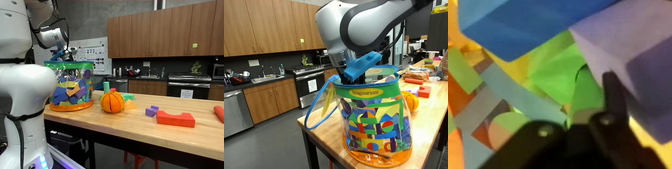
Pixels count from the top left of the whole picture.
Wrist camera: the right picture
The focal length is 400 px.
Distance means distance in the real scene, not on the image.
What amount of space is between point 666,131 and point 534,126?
0.061m

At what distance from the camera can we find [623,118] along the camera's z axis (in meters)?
0.126

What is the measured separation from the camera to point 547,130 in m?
0.118

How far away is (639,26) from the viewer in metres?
0.158

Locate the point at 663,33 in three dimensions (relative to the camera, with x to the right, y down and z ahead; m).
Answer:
(0.038, -0.019, 0.145)

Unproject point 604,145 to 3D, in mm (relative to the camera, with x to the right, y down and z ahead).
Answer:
(12, 16, 110)

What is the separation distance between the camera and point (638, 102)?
14.8cm

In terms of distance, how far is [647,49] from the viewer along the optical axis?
14.1cm

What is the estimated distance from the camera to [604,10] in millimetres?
188

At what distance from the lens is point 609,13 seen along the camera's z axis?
183 millimetres

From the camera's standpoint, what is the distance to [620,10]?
17.9 centimetres

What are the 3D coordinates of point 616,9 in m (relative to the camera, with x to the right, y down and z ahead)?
(0.026, -0.034, 0.182)

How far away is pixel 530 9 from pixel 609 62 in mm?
49

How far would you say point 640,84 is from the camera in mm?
145
